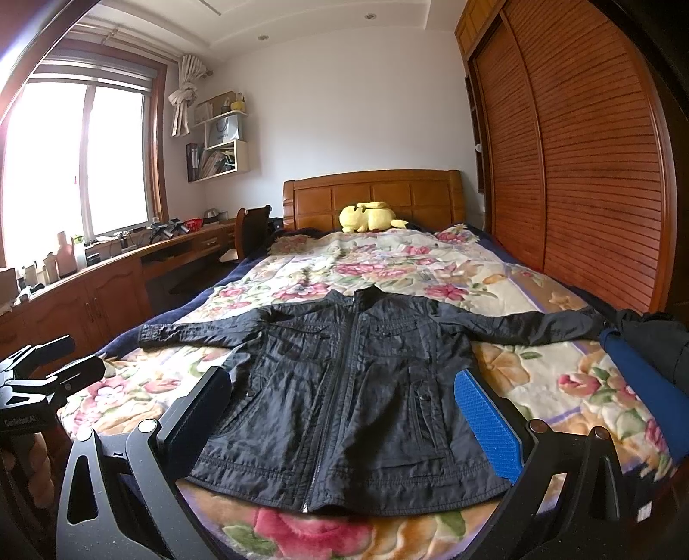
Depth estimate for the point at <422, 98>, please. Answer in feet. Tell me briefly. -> The depth of the point at <422, 98> is 5ft.
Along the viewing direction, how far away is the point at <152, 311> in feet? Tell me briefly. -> The point at <152, 311> is at a depth of 4ft.
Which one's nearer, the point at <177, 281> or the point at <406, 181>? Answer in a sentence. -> Between the point at <406, 181> and the point at <177, 281>, the nearer to the camera turns out to be the point at <177, 281>.
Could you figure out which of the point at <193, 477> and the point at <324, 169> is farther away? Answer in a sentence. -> Of the two, the point at <193, 477> and the point at <324, 169>, the farther is the point at <324, 169>.
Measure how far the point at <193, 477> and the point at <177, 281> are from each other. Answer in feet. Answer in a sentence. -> The Euclidean distance from the point at <193, 477> to the point at <177, 281> measures 5ft.
